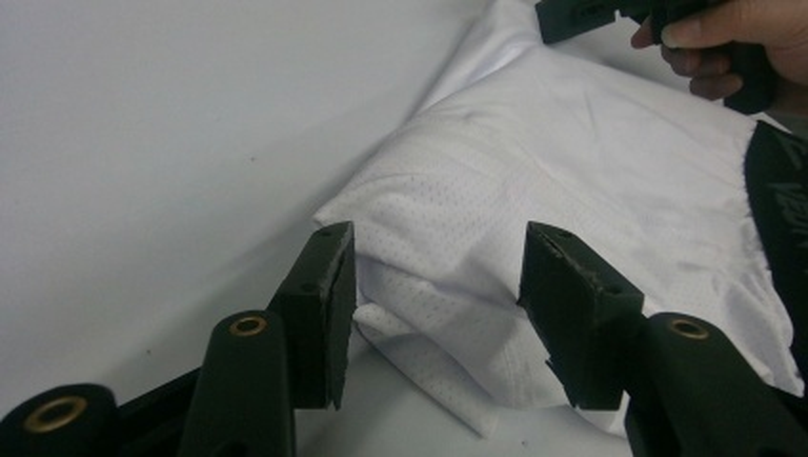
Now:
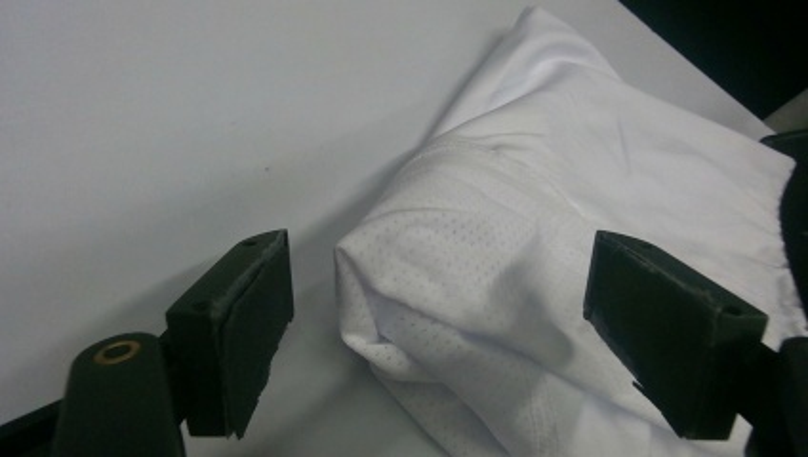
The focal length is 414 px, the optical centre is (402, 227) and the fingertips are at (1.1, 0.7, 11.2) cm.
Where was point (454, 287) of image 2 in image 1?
[422, 242]
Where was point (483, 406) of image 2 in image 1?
[464, 356]
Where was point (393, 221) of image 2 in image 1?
[365, 190]
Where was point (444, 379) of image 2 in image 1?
[425, 330]
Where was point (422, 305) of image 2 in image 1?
[393, 260]
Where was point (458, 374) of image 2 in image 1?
[436, 324]
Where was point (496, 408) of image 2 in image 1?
[475, 354]
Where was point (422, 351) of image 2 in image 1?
[400, 305]
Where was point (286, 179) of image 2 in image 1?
[271, 169]
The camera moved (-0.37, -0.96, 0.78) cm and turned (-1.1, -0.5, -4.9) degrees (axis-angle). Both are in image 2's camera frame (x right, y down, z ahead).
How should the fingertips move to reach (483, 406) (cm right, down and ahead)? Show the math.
Same point in image 1: (464, 356)
Lens distortion: small
Without the rotation = (464, 356) rotated by (1.1, 0.5, 4.9) degrees = (456, 352)
Parallax in y = 352 - 406 = -54 px
Pixels from centre = 352 - 227 = 125 px
Depth = (focal length * move down - pixels from centre * move ahead) / parallax = (414 * (-0.96) - 125 * 0.78) / (-54) = (-397.44 - 97.5) / (-54) = -494.94 / (-54) = 9.2 cm
Right of the camera = (x - centre x) * depth / focal length = (483 - 402) * 9.2 / 414 = 1.8 cm
Down from the camera = (y - centre y) * depth / focal length = (406 - 227) * 9.2 / 414 = 4.0 cm
Offset = (right, down, depth) - fingertips = (1.8, 4.0, 9.2) - (1.1, 0.7, 11.2) = (0.7, 3.3, -2.0) cm
Between the fingers? no
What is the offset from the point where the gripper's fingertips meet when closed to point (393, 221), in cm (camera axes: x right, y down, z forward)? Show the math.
Same point in image 1: (365, 190)
Lens distortion: small
Without the rotation = (365, 190) rotated by (1.1, 0.5, 4.9) degrees = (372, 179)
Parallax in y = 179 - 221 = -42 px
Pixels from centre = 179 - 227 = -48 px
Depth = (focal length * move down - pixels from centre * move ahead) / parallax = (414 * (-0.96) - (-48) * 0.78) / (-42) = (-397.44 - (-37.44)) / (-42) = -360 / (-42) = 8.6 cm
Right of the camera = (x - centre x) * depth / focal length = (393 - 402) * 8.6 / 414 = -0.2 cm
Down from the camera = (y - centre y) * depth / focal length = (221 - 227) * 8.6 / 414 = -0.1 cm
Offset = (right, down, depth) - fingertips = (-0.2, -0.1, 8.6) - (1.1, 0.7, 11.2) = (-1.3, -0.8, -2.6) cm
Between the fingers? maybe
